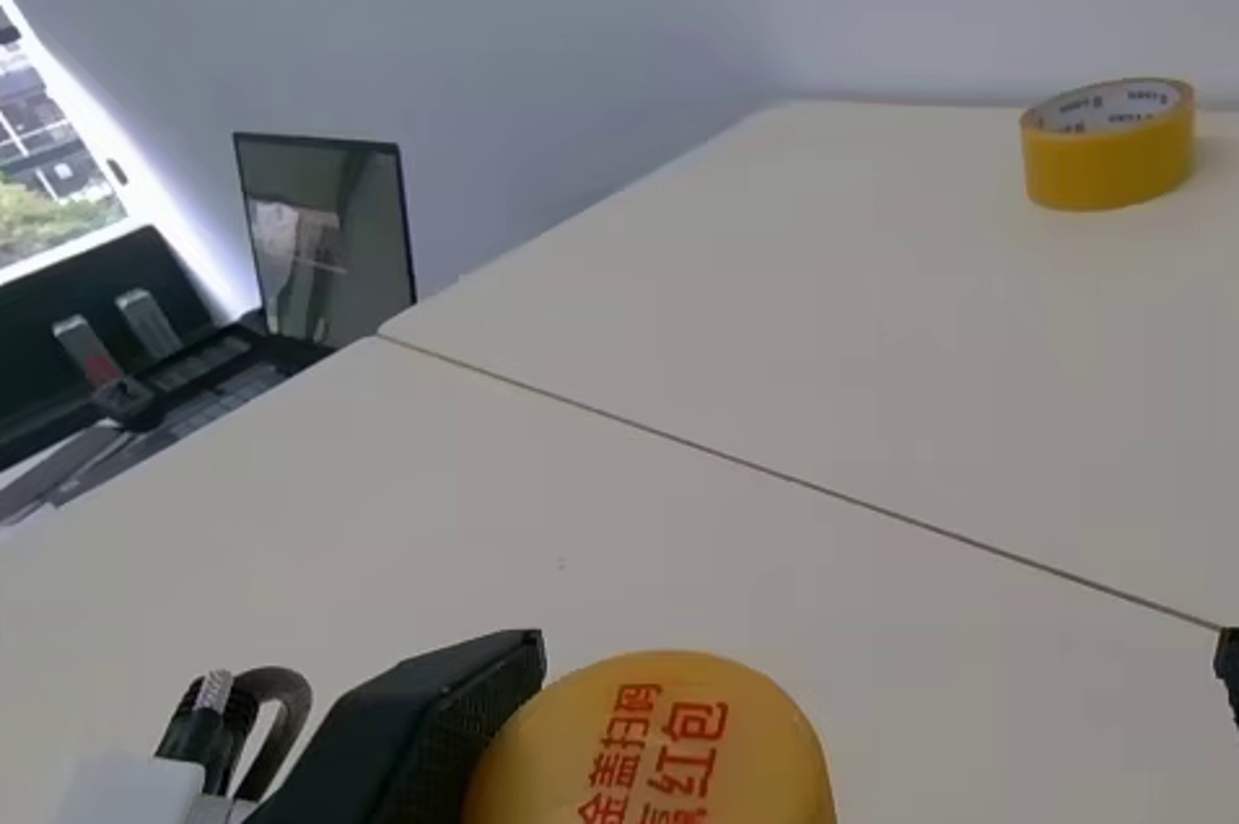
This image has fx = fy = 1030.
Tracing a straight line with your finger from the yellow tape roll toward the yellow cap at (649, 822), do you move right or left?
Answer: Left
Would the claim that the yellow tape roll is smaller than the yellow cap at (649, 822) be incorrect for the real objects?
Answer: Yes
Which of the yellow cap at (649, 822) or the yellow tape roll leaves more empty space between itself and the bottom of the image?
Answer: The yellow tape roll
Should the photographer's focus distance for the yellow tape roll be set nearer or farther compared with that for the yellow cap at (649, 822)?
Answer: Farther
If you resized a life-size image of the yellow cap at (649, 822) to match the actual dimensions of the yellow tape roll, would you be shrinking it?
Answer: No
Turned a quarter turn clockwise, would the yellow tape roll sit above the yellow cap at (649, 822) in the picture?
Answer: No
